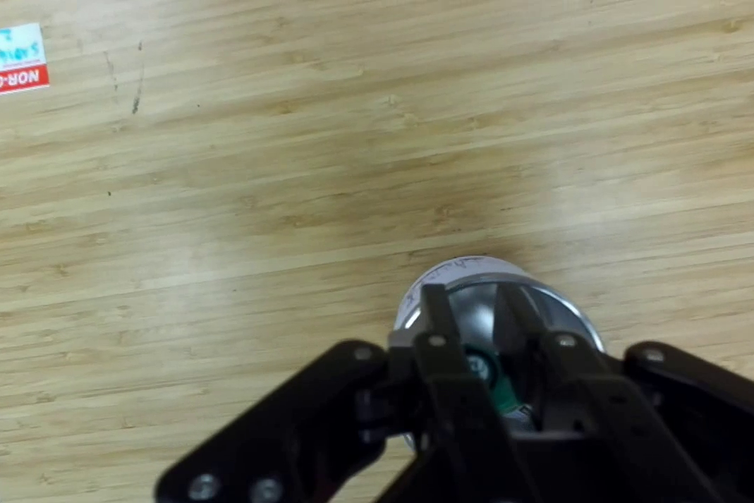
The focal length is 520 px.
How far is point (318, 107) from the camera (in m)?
0.285
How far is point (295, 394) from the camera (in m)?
0.105
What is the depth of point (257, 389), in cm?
30.3
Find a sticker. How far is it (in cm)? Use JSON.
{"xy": [7, 63], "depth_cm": 29.9}
